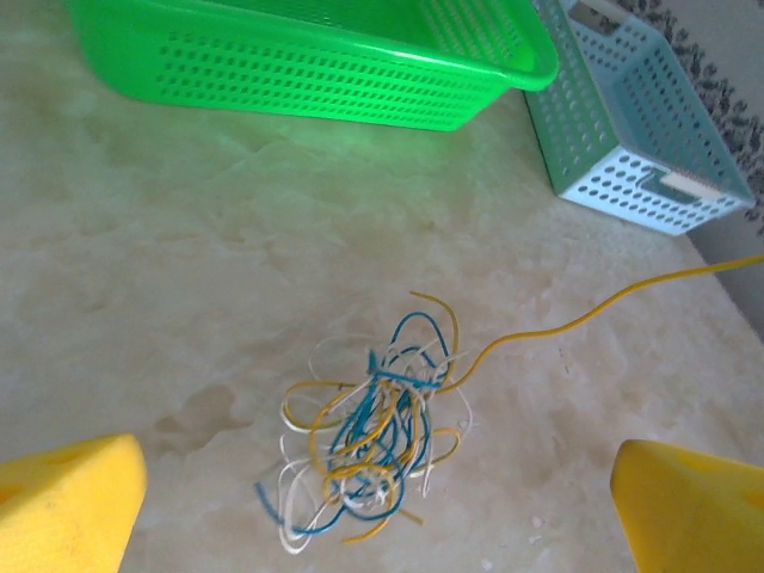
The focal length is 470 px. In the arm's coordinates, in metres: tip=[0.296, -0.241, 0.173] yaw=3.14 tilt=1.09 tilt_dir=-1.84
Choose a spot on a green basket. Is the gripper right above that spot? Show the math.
Green basket: at (423, 65)
Where the gripper would land: (218, 531)
Error right in the image ≈ 0.059 m
Error up in the image ≈ 0.257 m
Image right, in the arm's axes = (cos(yaw), sin(yaw)) = (cos(3.14), sin(3.14)) = (-1.000, 0.002)
Image up, in the arm's axes = (-sin(yaw), cos(yaw)) = (-0.002, -1.000)
Move = error right × image right + error up × image up = 0.059 × (-1.000, 0.002) + 0.257 × (-0.002, -1.000) = (-0.060, -0.257) m
New position = tip + move = (0.296, -0.241) + (-0.060, -0.257) = (0.236, -0.498) m
Length of the move = √((-0.060)² + (-0.257)²) = 0.264 m
Lined up (within 0.02 m)? 0.264 ≥ 0.02, so no
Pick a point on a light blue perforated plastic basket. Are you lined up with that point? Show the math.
Light blue perforated plastic basket: at (605, 106)
Where the gripper would land: (218, 531)
Error right in the image ≈ 0.257 m
Error up in the image ≈ 0.343 m
Image right, in the arm's axes = (cos(yaw), sin(yaw)) = (cos(3.14), sin(3.14)) = (-1.000, 0.002)
Image up, in the arm's axes = (-sin(yaw), cos(yaw)) = (-0.002, -1.000)
Move = error right × image right + error up × image up = 0.257 × (-1.000, 0.002) + 0.343 × (-0.002, -1.000) = (-0.258, -0.342) m
New position = tip + move = (0.296, -0.241) + (-0.258, -0.342) = (0.038, -0.583) m
Length of the move = √((-0.258)² + (-0.342)²) = 0.428 m
Lined up (within 0.02 m)? 0.428 ≥ 0.02, so no
